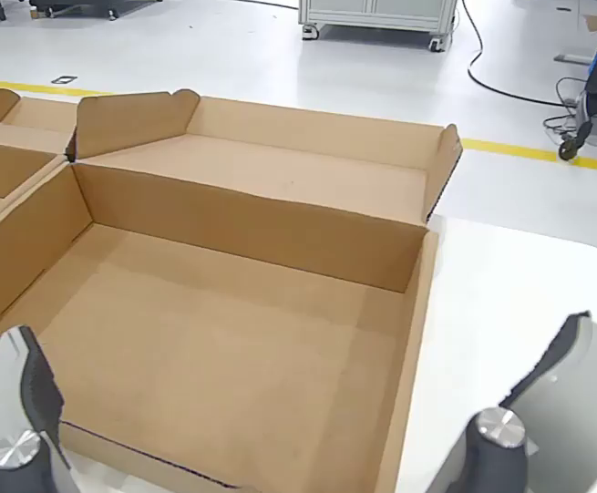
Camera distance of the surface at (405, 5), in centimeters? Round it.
270 cm
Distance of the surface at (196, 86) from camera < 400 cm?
Yes
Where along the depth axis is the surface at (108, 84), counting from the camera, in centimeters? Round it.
247 cm
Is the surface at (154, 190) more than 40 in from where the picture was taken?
No
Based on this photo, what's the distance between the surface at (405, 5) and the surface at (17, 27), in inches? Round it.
121 in
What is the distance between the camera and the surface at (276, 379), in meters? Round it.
0.30 m
